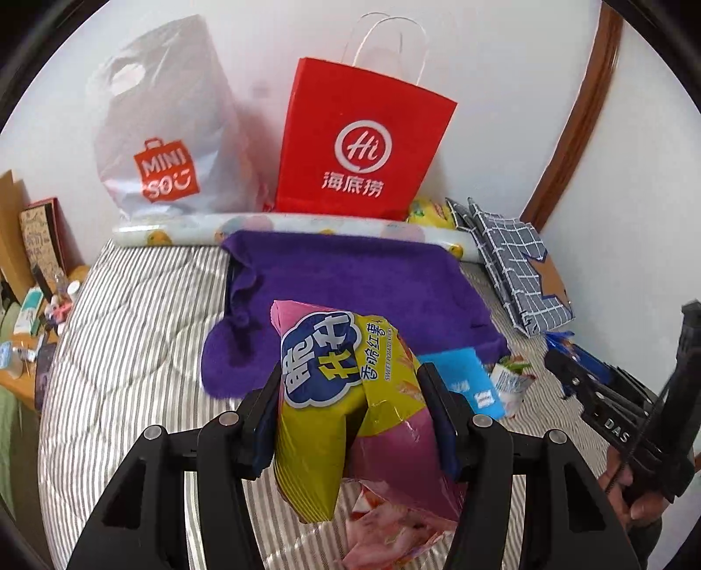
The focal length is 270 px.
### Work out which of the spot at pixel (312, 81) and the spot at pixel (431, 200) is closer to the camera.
spot at pixel (312, 81)

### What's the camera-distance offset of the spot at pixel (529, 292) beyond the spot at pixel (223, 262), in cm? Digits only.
11.7

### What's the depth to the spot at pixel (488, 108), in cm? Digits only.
42.9

